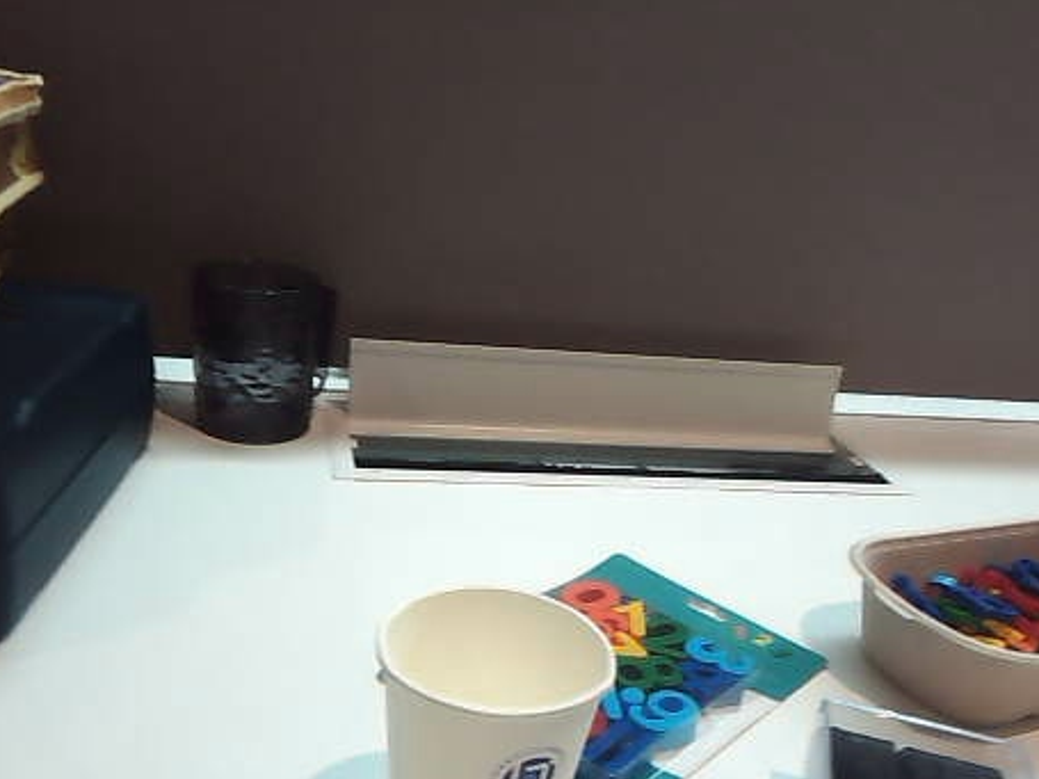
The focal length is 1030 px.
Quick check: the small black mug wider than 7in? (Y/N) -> N
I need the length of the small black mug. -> 4.6in
